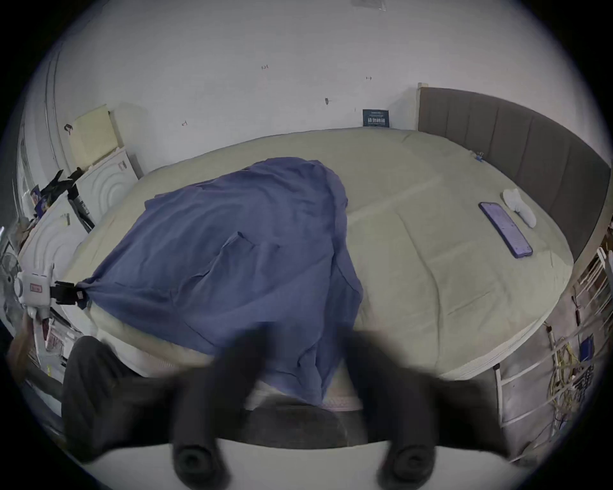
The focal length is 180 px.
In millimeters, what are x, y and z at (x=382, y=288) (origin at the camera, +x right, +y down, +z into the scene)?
(91, 51, 202)

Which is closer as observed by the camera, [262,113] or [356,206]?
[356,206]

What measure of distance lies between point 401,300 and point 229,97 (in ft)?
4.319

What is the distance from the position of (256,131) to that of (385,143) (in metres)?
0.810

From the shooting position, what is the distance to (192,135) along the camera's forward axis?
96.4 cm

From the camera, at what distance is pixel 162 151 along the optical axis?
1007mm

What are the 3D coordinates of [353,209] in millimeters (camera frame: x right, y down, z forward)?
(83, -63, 309)

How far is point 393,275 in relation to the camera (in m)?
0.210

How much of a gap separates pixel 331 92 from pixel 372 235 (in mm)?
1064

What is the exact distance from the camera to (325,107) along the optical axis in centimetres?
89.2

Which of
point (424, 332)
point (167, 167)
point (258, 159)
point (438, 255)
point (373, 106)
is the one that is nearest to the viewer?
point (424, 332)

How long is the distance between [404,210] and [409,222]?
0.108 feet

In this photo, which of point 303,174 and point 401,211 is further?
point 303,174

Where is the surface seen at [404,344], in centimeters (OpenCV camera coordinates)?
(10.1, 10.3, 15.3)

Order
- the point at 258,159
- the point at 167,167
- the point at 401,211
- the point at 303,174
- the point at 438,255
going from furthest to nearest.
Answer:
the point at 167,167
the point at 258,159
the point at 303,174
the point at 401,211
the point at 438,255

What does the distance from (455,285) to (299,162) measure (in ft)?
1.287

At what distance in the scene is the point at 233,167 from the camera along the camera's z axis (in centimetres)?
58.8

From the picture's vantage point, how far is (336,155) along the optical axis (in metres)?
0.524

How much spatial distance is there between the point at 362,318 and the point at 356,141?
2.288ft

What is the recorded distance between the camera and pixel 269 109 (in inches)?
35.32

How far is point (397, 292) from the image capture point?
0.195 m

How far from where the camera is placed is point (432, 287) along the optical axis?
0.188m
